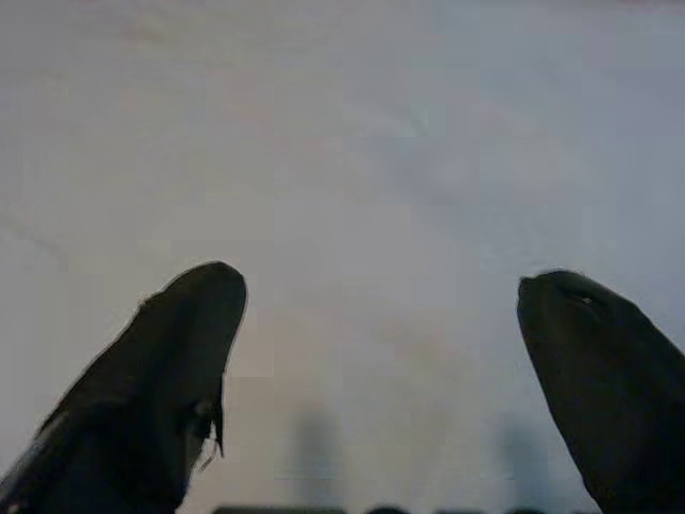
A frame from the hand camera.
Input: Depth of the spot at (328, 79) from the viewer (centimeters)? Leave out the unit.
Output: 36.0
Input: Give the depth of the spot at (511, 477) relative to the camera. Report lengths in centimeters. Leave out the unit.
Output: 16.2
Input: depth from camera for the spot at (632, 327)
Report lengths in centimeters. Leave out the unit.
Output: 7.1
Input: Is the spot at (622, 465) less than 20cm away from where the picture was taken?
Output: yes
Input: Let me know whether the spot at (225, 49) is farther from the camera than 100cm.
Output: no
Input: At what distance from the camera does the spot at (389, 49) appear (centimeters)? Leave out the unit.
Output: 38.3
